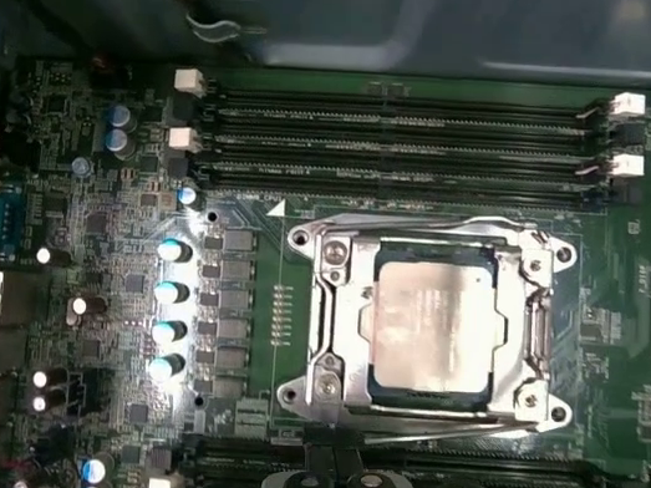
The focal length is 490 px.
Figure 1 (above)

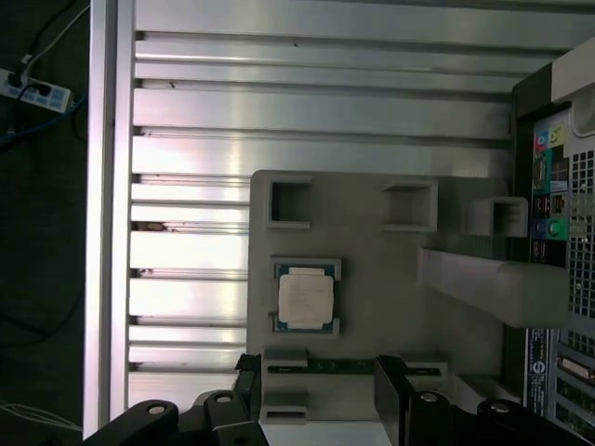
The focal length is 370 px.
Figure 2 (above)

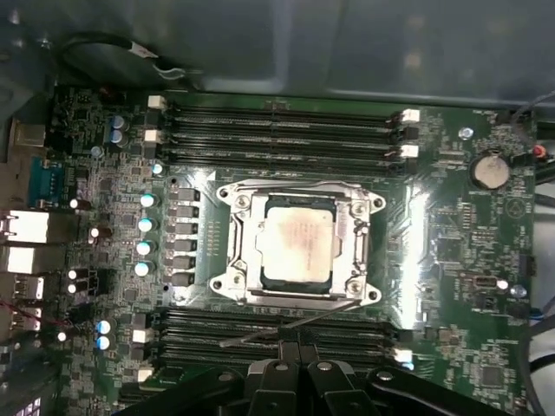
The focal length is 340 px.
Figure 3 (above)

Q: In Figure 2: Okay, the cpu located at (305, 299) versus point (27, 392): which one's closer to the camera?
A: the cpu located at (305, 299)
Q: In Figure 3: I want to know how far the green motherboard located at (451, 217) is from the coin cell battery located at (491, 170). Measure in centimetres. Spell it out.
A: four centimetres
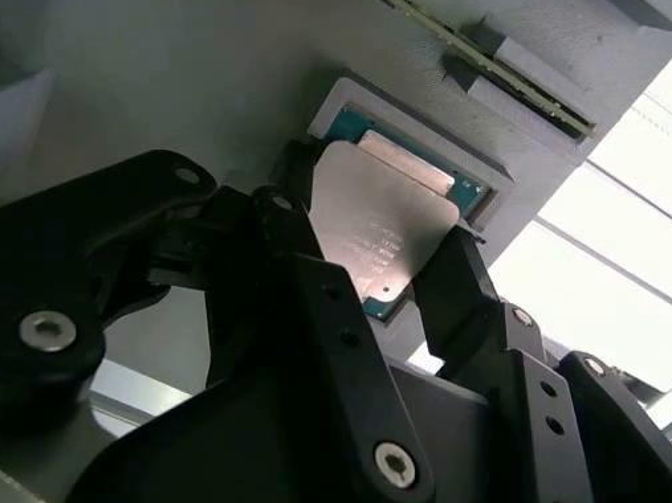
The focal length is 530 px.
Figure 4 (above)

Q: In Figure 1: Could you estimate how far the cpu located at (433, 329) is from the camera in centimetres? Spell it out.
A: seventeen centimetres
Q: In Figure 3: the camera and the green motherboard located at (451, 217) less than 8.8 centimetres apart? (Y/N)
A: N
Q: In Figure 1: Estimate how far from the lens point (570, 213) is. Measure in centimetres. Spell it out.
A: eighteen centimetres
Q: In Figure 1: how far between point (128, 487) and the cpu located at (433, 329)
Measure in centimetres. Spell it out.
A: twelve centimetres
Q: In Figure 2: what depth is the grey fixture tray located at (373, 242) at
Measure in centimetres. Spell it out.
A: thirty centimetres
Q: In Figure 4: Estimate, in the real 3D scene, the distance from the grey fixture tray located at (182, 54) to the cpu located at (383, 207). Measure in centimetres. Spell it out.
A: seven centimetres
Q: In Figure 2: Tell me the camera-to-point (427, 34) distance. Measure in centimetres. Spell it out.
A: thirty-one centimetres
